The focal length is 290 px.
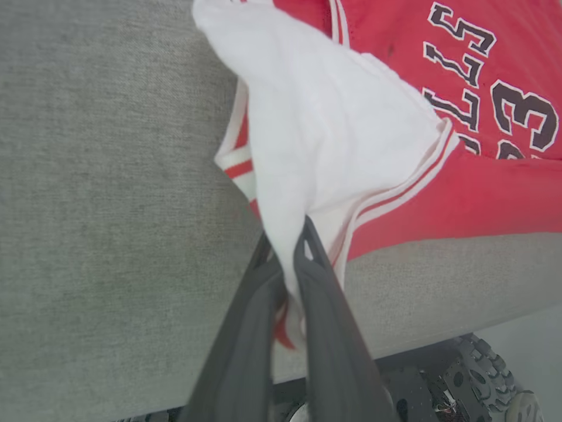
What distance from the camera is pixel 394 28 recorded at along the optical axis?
0.18 metres

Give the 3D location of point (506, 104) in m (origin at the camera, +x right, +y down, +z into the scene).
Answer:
(0.184, -0.087, 0.216)

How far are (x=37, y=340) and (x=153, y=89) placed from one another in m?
0.12

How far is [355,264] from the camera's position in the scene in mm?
178

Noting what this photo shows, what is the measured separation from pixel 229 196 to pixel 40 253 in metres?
0.08

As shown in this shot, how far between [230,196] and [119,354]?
90mm

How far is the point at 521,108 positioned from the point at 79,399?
0.35 m

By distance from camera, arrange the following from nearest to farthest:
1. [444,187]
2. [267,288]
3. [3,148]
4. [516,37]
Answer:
1. [267,288]
2. [3,148]
3. [444,187]
4. [516,37]

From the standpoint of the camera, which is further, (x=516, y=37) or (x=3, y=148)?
(x=516, y=37)

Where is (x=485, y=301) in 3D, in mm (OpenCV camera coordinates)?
(167, 75, 224)

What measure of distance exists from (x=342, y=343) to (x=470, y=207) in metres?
0.18

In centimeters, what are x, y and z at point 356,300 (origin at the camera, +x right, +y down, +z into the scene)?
(4.7, 5.6, 18.1)

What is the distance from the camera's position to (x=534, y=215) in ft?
0.72

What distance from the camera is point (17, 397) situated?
0.414ft

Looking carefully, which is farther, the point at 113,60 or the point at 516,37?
the point at 516,37

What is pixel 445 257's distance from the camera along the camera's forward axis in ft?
0.67

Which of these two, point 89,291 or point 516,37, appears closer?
point 89,291

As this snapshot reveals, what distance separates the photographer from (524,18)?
231 millimetres

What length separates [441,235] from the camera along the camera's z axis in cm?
19.5

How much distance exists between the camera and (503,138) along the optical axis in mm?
212

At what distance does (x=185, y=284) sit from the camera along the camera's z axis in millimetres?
146

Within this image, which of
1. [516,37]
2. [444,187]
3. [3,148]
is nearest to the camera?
[3,148]

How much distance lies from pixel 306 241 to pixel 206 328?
0.300ft
